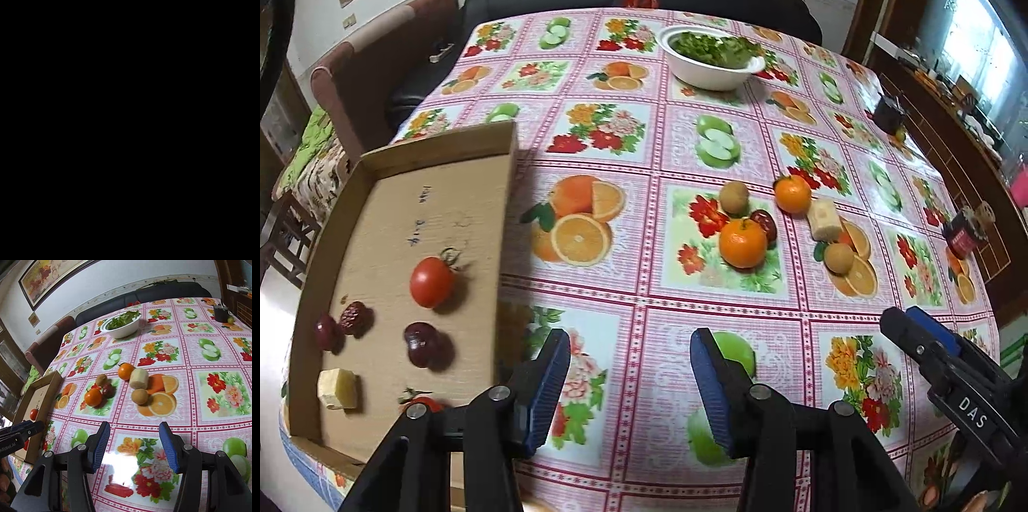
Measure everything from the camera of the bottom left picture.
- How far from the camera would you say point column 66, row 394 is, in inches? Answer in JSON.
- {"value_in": 11.8}
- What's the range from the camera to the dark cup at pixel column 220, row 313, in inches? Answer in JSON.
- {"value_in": 9.6}
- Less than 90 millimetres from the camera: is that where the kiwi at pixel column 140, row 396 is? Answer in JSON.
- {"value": false}
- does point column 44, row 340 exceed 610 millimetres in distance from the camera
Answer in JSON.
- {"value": true}
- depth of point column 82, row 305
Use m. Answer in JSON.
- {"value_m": 1.485}
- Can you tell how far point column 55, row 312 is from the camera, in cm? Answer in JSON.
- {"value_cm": 157.3}
